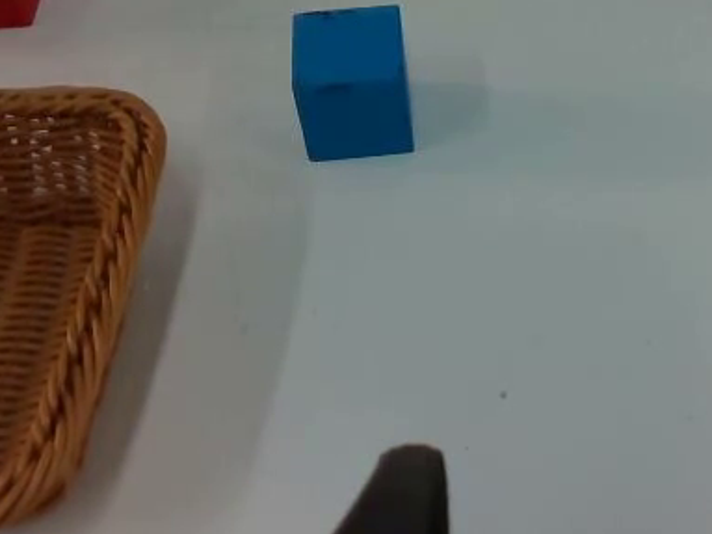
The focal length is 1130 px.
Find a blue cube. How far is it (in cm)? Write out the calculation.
Location: (352, 82)
Edges: (343, 10), (358, 159)
Size in the image = sqrt((358 - 343)^2 + (159 - 10)^2) = 150 px
True size: about 6.9 cm
Distance = focal length * true size / size in the image = 1130 * 6.9 / 150 = 52.0 cm
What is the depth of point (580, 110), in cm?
54.5
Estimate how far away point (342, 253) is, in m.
0.494
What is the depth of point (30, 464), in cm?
36.5
